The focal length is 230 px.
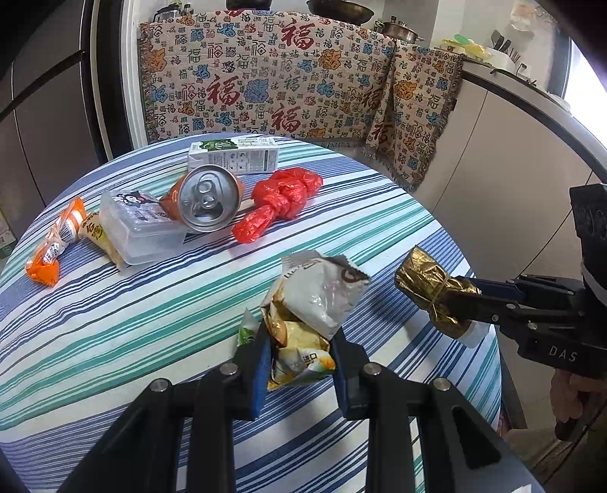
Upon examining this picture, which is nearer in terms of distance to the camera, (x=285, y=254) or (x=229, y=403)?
(x=229, y=403)

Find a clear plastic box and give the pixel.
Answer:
(140, 224)

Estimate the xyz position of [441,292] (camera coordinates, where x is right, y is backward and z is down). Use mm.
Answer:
(95, -133, 22)

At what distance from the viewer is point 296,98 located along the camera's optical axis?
0.726 metres

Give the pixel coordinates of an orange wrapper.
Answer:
(57,243)

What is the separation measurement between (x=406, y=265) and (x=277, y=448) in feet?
0.486

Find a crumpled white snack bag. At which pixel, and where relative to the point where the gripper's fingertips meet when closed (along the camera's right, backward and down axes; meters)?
[315,300], offset (0.007, 0.035, -0.018)

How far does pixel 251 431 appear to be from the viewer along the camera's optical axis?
0.113m

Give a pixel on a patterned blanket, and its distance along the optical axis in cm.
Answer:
(288, 83), 66.9 cm

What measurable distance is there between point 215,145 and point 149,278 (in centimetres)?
19.2

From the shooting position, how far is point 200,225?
17.3 cm

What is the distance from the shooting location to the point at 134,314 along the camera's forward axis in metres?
0.146

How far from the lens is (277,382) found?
9.6 centimetres

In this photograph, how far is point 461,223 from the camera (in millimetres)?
659

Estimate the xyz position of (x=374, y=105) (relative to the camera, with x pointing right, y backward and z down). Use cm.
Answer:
(32.6, -80.7, -67.3)

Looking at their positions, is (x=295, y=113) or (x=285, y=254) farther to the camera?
(x=295, y=113)

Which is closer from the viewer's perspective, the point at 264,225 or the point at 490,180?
the point at 264,225

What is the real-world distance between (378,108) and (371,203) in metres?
0.795

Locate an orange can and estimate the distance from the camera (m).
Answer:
[207,197], 0.167 m

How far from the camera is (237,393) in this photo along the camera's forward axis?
6.6 centimetres

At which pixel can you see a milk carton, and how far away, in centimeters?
(233,156), 26.2 centimeters

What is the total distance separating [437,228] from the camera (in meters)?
0.280

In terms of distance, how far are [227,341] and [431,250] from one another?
23.9 cm
